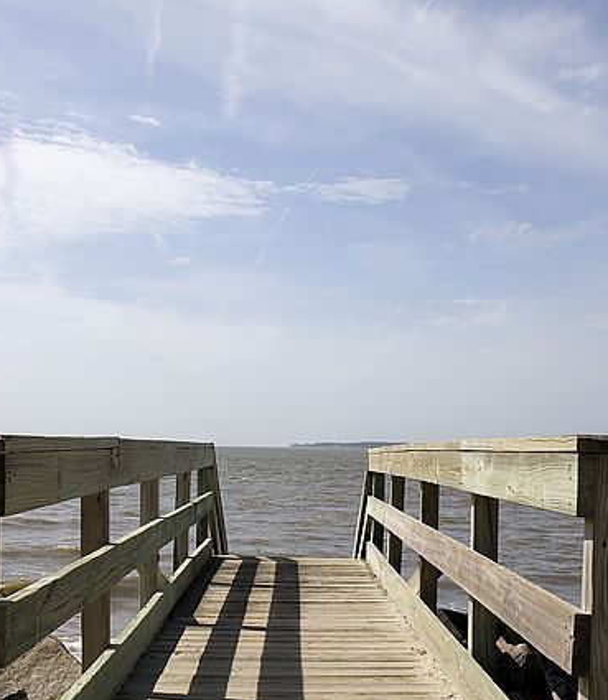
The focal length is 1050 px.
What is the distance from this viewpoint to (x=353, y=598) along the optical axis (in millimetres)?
8009

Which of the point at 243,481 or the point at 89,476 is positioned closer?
the point at 89,476

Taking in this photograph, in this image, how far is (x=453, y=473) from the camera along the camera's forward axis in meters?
4.87

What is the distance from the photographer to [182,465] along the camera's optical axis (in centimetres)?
754

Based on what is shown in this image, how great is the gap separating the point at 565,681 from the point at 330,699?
12.8 ft

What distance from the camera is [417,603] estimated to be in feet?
20.6

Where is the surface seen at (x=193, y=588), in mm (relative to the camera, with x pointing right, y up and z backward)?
(-874, -1894, -8306)

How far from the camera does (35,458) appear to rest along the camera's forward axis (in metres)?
3.31

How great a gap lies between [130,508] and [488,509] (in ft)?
118

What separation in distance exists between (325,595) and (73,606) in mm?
4615

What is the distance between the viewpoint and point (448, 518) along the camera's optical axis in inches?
1281

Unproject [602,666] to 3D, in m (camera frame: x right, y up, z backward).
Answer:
(0.83, -0.88, -2.89)

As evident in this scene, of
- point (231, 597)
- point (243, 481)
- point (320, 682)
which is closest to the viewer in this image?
point (320, 682)

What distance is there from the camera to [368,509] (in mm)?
10067

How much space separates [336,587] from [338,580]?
1.34ft

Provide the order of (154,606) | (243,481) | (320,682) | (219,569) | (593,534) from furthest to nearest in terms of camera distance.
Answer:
(243,481), (219,569), (154,606), (320,682), (593,534)

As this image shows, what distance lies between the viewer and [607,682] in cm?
289

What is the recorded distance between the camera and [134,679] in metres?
5.12

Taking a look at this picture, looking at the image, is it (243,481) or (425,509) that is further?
(243,481)

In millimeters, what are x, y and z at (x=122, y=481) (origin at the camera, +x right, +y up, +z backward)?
(-834, -607, -4842)

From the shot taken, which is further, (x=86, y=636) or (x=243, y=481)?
(x=243, y=481)

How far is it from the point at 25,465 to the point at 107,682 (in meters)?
1.78

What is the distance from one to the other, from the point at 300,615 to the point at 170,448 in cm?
155
